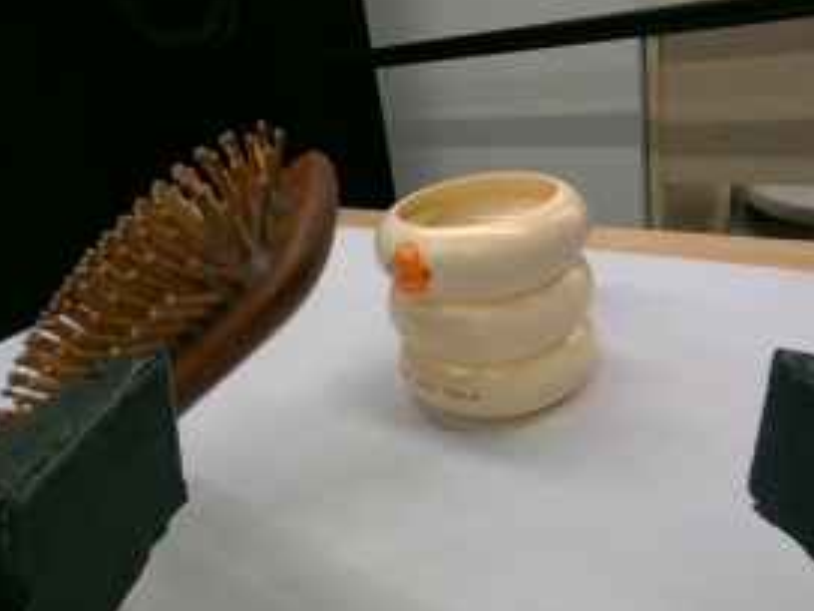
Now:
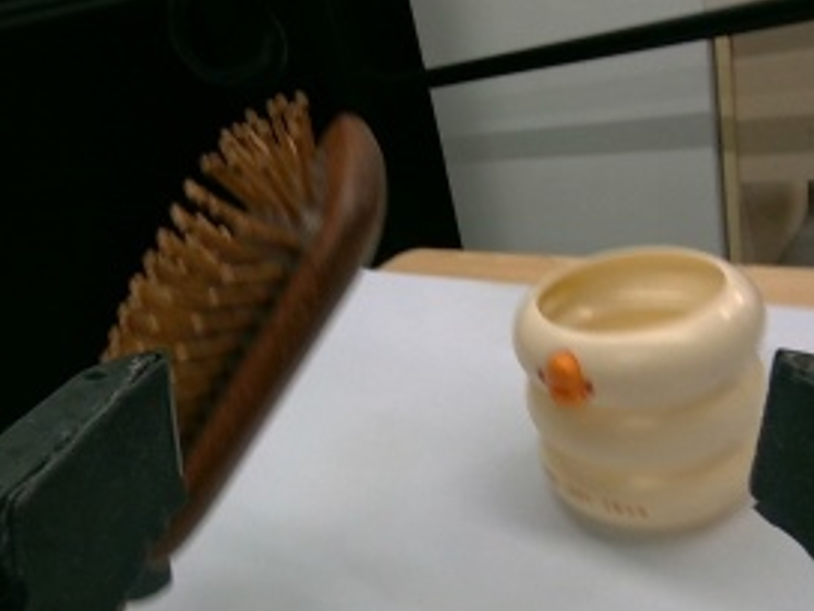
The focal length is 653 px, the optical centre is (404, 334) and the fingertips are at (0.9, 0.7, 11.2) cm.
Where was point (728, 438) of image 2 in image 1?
[554, 329]
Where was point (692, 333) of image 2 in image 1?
[520, 229]
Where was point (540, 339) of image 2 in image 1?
[391, 236]
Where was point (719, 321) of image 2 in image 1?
[546, 222]
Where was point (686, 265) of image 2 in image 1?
[530, 184]
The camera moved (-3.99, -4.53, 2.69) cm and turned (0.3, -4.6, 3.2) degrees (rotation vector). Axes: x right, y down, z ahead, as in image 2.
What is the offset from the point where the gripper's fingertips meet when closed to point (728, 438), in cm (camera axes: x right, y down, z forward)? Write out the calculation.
In image 1: (554, 329)
Lens distortion: small
Corrected for the turn = (554, 329) rotated by (-0.3, 4.6, -3.2) degrees = (610, 322)
Shift in x = 610 − 728 = -118 px
Pixels from centre = 610 − 404 = 206 px
Depth = (focal length × move right − pixels from centre × move ahead) ÷ shift = (653 × (-3.99) − 206 × 2.69) ÷ (-118) = (-2605.47 − 554.14) ÷ (-118) = -3159.61 ÷ (-118) = 26.8 cm
Right of the camera = (x − centre x) × depth ÷ focal length = (728 − 404) × 26.8 ÷ 653 = 13.3 cm
Down from the camera = (y − centre y) × depth ÷ focal length = (438 − 334) × 26.8 ÷ 653 = 4.3 cm
Offset = (right, down, depth) − fingertips = (13.3, 4.3, 26.8) − (0.9, 0.7, 11.2) = (12.4, 3.6, 15.6) cm
If I closed now, would that point be between the fingertips? no
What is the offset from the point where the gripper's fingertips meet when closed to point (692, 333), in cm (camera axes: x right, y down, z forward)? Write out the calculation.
In image 1: (520, 229)
Lens distortion: small
Corrected for the turn = (520, 229) rotated by (-0.3, 4.6, -3.2) degrees = (569, 223)
Shift in x = 569 − 692 = -123 px
Pixels from centre = 569 − 404 = 165 px
Depth = (focal length × move right − pixels from centre × move ahead) ÷ shift = (653 × (-3.99) − 165 × 2.69) ÷ (-123) = (-2605.47 − 443.85) ÷ (-123) = -3049.32 ÷ (-123) = 24.8 cm
Right of the camera = (x − centre x) × depth ÷ focal length = (692 − 404) × 24.8 ÷ 653 = 10.9 cm
Down from the camera = (y − centre y) × depth ÷ focal length = (333 − 334) × 24.8 ÷ 653 = 0.0 cm
Offset = (right, down, depth) − fingertips = (10.9, 0.0, 24.8) − (0.9, 0.7, 11.2) = (10.0, -0.7, 13.6) cm
If I closed now, would that point be between the fingertips? no
